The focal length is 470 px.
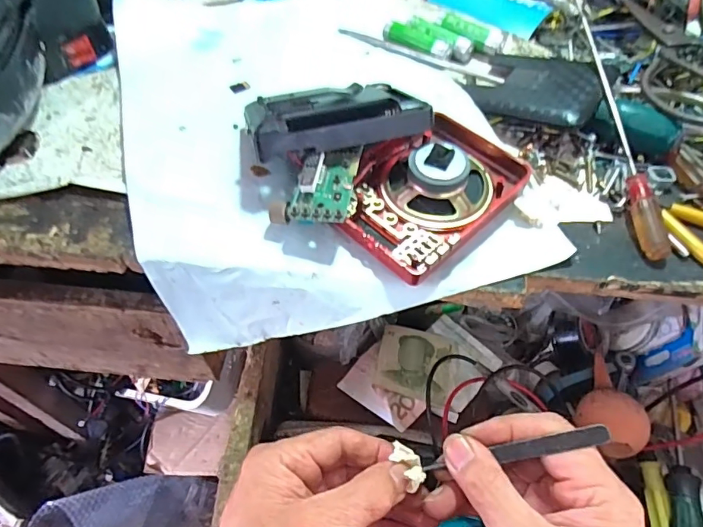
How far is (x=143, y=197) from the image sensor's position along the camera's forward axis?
30.4 centimetres

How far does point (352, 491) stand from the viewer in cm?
23.7

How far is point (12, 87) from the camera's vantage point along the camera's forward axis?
1.025 ft

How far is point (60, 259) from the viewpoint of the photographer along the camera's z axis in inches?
11.56

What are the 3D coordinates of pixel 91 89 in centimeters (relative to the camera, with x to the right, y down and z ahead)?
(-21.1, -14.1, 38.3)

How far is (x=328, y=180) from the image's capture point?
29.0 cm

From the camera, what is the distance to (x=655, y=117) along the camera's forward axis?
32.4 centimetres

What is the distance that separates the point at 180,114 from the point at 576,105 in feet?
0.946

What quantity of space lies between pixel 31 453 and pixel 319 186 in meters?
0.965

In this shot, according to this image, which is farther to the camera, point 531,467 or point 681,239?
point 681,239

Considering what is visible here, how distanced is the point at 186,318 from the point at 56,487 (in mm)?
833

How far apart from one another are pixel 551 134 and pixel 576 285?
12.8 centimetres

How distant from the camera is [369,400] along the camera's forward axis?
371mm

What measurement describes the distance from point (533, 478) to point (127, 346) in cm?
32.2

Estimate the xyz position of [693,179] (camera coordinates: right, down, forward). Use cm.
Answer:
(23.3, -5.7, 32.2)

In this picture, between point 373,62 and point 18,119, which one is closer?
point 18,119

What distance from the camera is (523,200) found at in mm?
312

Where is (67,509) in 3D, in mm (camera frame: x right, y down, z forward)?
(-471, 409, 784)

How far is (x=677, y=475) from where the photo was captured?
36.7 centimetres

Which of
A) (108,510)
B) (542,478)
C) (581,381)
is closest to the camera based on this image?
(542,478)

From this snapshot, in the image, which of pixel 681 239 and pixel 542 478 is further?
pixel 681 239

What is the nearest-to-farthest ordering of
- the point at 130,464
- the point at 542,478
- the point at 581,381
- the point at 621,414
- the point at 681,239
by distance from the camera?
the point at 542,478
the point at 681,239
the point at 621,414
the point at 581,381
the point at 130,464

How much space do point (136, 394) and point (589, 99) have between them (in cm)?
76.6
